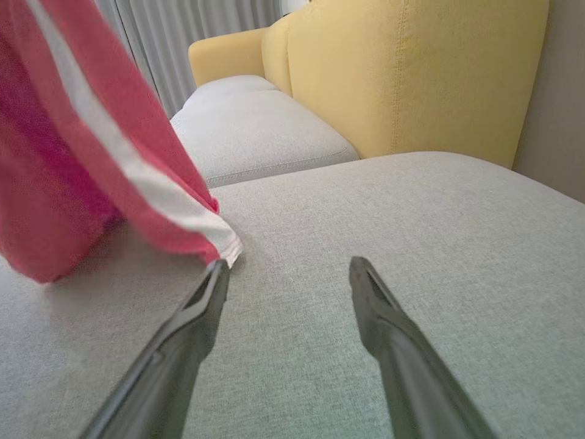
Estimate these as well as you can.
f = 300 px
I'd like to know which is nearer the camera: the point at (306, 93) or the point at (106, 331).
the point at (106, 331)
What's the 3D distance the point at (240, 110) to the point at (202, 413) (millimeters)?
around 1002 mm
hey which is further back, the point at (202, 413) or the point at (393, 162)
the point at (393, 162)
What's the distance to the point at (390, 168) from the camera position (millimeters)?
around 436 mm
How far is the point at (393, 162) from the point at (306, 93) (millimeters)?
around 834 mm
How far away from the viewer does the point at (556, 66) sit (millimeters)?
around 554 mm
Give me the depth of the point at (240, 110). Give it in millimeters.
around 1035 mm
What distance separates the point at (556, 66) from the point at (390, 168) (millimeters)?
around 413 mm
